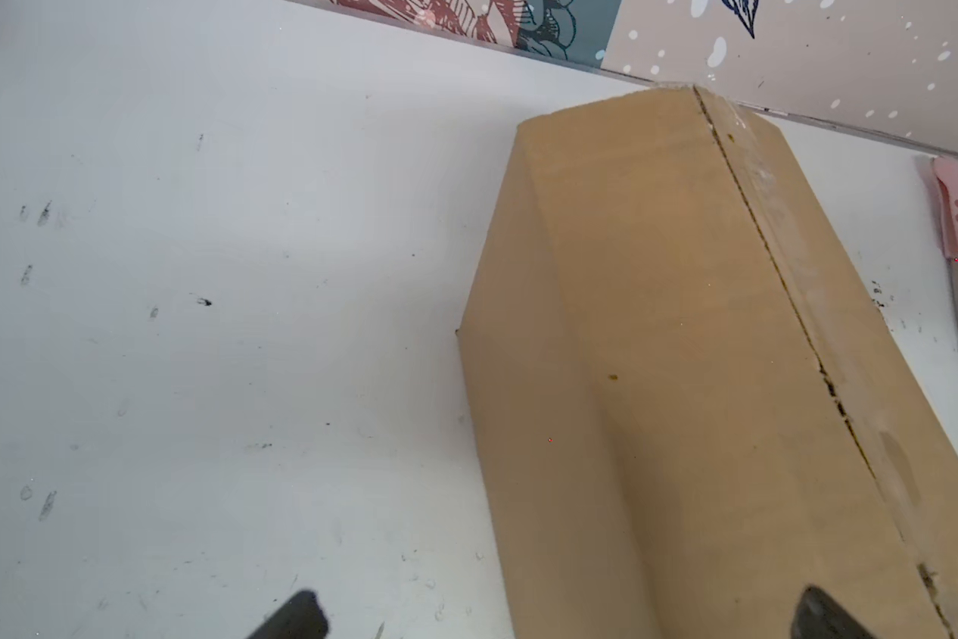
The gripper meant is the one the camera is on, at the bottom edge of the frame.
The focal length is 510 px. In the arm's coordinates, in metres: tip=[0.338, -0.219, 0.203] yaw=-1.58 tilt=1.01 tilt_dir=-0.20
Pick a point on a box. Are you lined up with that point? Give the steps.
Box: pixel (717, 455)
Where the gripper would land, going straight down: (436, 626)
Offset right in the image ≈ 0.055 m
Offset up in the image ≈ 0.038 m
Image right, in the arm's axes = (cos(yaw), sin(yaw)) = (cos(-1.58), sin(-1.58)) = (-0.009, -1.000)
Image up, in the arm's axes = (-sin(yaw), cos(yaw)) = (1.000, -0.009)
Move = offset right × image right + offset up × image up = 0.055 × (-0.009, -1.000) + 0.038 × (1.000, -0.009) = (0.038, -0.055) m
Goal = tip + move = (0.338, -0.219) + (0.038, -0.055) = (0.376, -0.274) m
Length of the move = √(0.038² + (-0.055)²) = 0.067 m
Lined up (within 0.02 m)? 0.067 ≥ 0.02, so no
